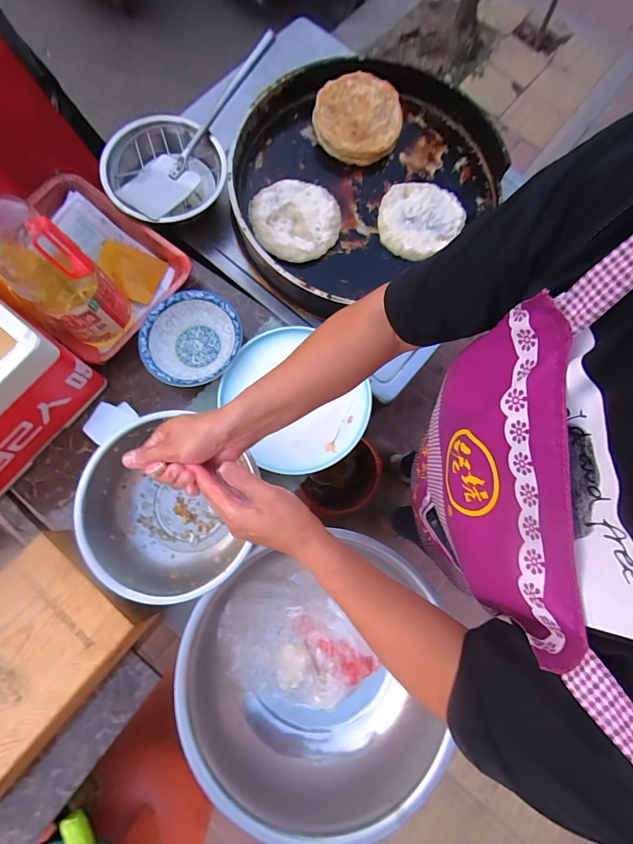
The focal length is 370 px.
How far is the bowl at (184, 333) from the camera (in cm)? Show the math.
Endpoints: (137, 339), (243, 339)
Physical size: about 18.5 cm
Size in the image = 243 - 137 = 106 px
Distance from the camera = focal length * physical size / size in the image = 370 * 18.5 / 106 = 64.6 cm
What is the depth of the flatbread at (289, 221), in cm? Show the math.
Endpoints: (249, 221), (341, 221)
Physical size: about 17.7 cm
Size in the image = 341 - 249 = 92 px
Distance from the camera = focal length * physical size / size in the image = 370 * 17.7 / 92 = 71.2 cm
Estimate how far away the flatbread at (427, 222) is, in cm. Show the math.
Endpoints: (377, 221), (465, 221)
Physical size: about 17.6 cm
Size in the image = 465 - 377 = 88 px
Distance from the camera = focal length * physical size / size in the image = 370 * 17.6 / 88 = 74.0 cm
